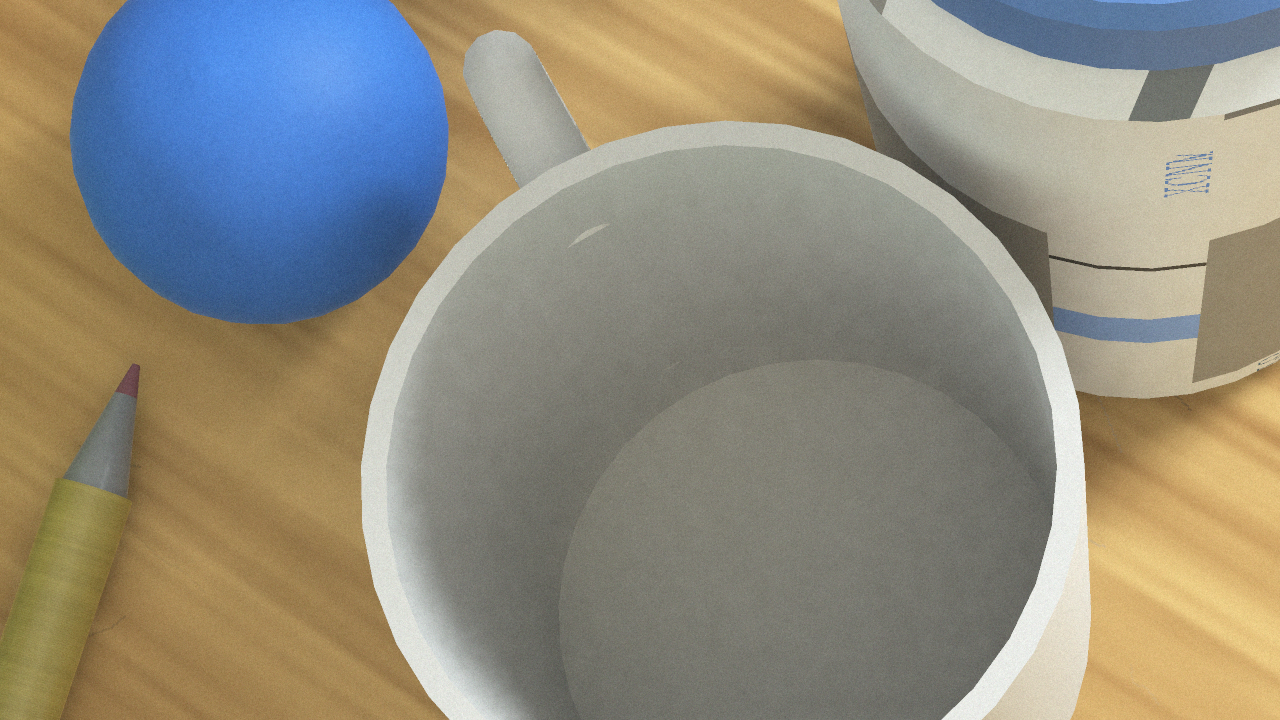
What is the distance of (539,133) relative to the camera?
32.8cm

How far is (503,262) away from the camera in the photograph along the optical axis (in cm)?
31.8

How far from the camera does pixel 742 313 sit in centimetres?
37.8

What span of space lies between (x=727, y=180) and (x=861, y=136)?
0.326ft

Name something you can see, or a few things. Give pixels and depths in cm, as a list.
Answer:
- mug (725, 439): 40.4 cm

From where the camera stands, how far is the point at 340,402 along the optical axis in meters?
0.42

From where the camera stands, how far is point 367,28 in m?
0.39

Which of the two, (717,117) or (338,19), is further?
(717,117)

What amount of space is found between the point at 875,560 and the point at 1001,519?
0.064 feet

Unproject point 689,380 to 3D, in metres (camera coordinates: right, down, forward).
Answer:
(0.007, 0.003, 0.401)

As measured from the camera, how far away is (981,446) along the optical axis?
0.40 m

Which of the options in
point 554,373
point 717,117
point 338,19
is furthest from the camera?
point 717,117

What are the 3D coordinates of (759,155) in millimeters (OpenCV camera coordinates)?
(14, -24, 311)

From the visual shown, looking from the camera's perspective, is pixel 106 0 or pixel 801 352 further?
pixel 106 0

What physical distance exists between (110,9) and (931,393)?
154mm

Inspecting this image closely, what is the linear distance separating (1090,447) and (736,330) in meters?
0.06

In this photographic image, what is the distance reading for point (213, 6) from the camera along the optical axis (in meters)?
0.38

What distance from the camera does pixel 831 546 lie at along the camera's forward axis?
39.7 cm
